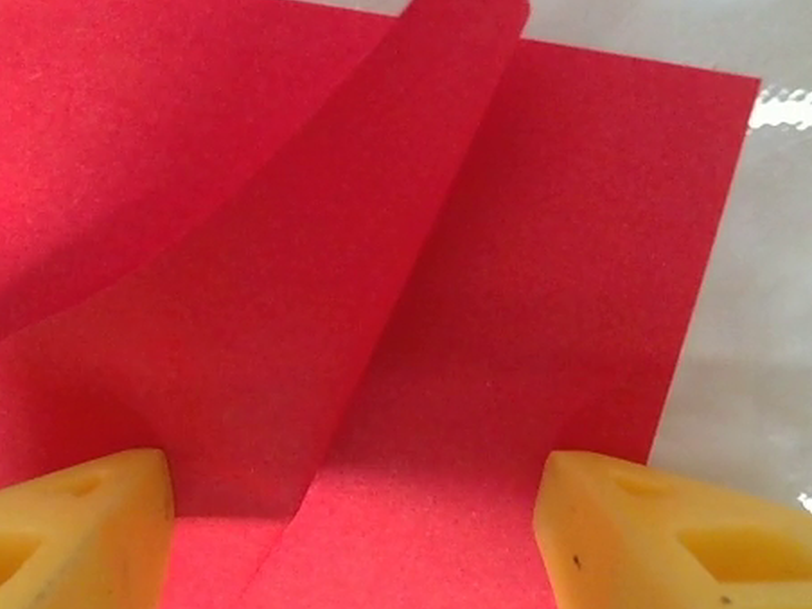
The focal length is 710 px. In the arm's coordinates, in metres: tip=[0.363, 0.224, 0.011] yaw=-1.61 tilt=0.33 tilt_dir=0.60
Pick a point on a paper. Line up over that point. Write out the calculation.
Paper: at (354, 261)
Going straight down, the gripper lands at: (366, 472)
Offset right in the image ≈ -0.001 m
Offset up in the image ≈ 0.030 m
Image right, in the arm's axes = (cos(yaw), sin(yaw)) = (cos(-1.61), sin(-1.61)) = (-0.039, -0.999)
Image up, in the arm's axes = (-sin(yaw), cos(yaw)) = (0.999, -0.039)
Move = offset right · image right + offset up · image up = -0.001 · (-0.039, -0.999) + 0.030 · (0.999, -0.039) = (0.030, 0.000) m
Goal = tip + move = (0.363, 0.224) + (0.030, 0.000) = (0.393, 0.224) m
Length of the move = √(0.030² + 0.000²) = 0.030 m
Lined up before moving (within 0.02 m)? 0.030 ≥ 0.02, so no
